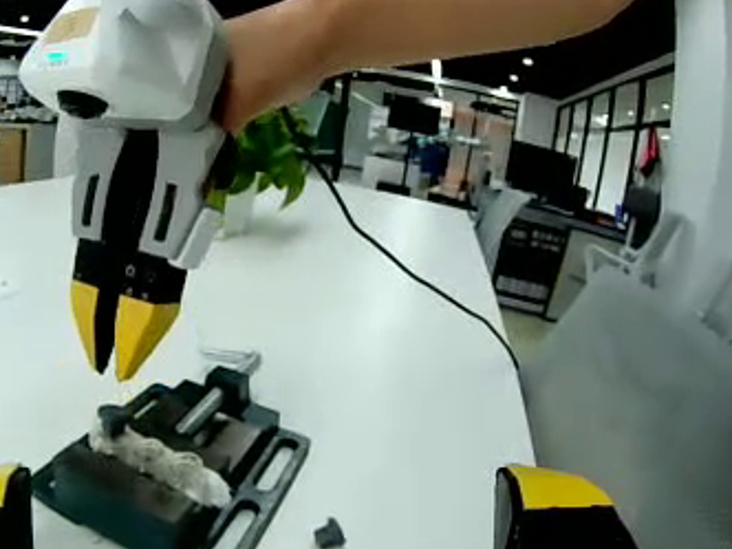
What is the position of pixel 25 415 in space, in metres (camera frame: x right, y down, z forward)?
(-0.240, 0.106, 0.261)

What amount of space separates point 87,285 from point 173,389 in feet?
0.501

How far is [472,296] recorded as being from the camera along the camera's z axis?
2.543 feet

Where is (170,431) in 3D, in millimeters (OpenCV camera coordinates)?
(-114, 96, 253)

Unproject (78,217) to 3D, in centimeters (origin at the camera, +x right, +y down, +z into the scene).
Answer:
(-14.6, -3.0, 20.6)

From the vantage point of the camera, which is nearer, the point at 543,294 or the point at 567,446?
the point at 567,446

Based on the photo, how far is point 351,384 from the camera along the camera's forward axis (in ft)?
1.416

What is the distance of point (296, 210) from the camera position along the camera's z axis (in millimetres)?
1228

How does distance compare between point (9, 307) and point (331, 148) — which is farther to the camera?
point (331, 148)

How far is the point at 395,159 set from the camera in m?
5.423

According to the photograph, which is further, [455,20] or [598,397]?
[598,397]

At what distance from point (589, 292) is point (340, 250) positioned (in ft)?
1.712

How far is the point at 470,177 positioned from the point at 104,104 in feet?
18.690

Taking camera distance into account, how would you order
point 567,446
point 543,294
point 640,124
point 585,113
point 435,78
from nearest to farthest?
1. point 567,446
2. point 543,294
3. point 640,124
4. point 585,113
5. point 435,78

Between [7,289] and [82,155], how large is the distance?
1.191 feet

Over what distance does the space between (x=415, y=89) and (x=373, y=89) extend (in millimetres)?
640

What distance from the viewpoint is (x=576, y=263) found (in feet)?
9.541

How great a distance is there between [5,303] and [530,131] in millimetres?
7189

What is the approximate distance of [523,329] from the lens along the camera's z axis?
280.9cm

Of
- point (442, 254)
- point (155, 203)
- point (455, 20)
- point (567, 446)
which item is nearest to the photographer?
point (155, 203)

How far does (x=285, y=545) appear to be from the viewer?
0.233m

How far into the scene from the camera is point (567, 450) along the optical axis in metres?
0.364

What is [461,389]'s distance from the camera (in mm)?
468
